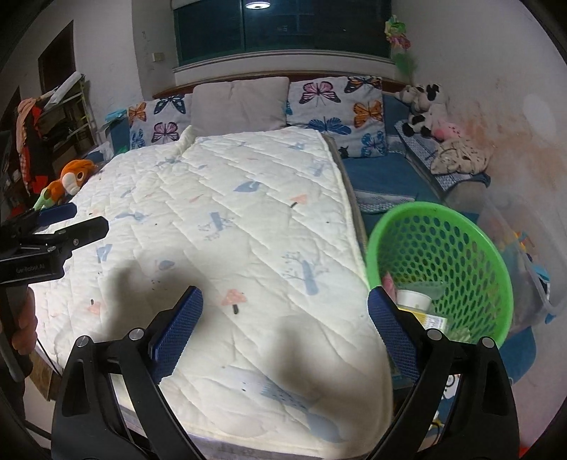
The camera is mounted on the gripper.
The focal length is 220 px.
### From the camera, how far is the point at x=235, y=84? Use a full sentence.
From the lens, the point at x=235, y=84 is about 1036 millimeters away.

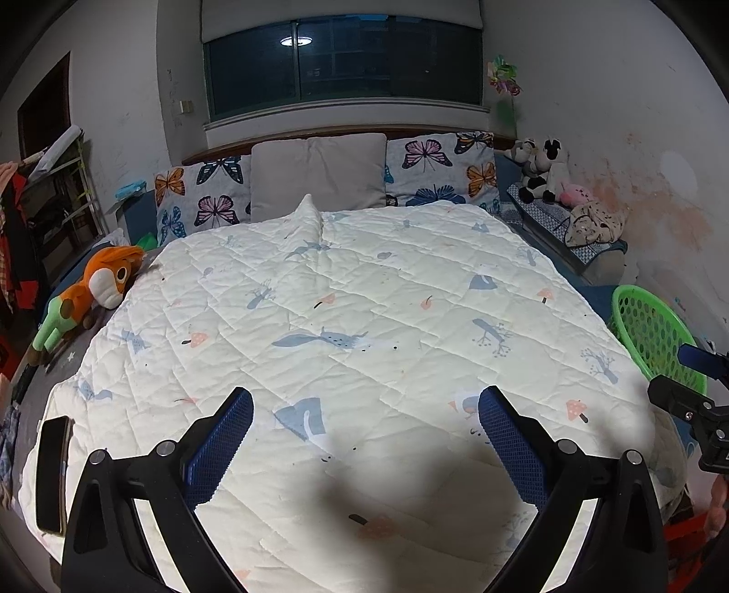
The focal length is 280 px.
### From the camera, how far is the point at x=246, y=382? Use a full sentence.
From the lens, the point at x=246, y=382 is about 260 millimeters away.

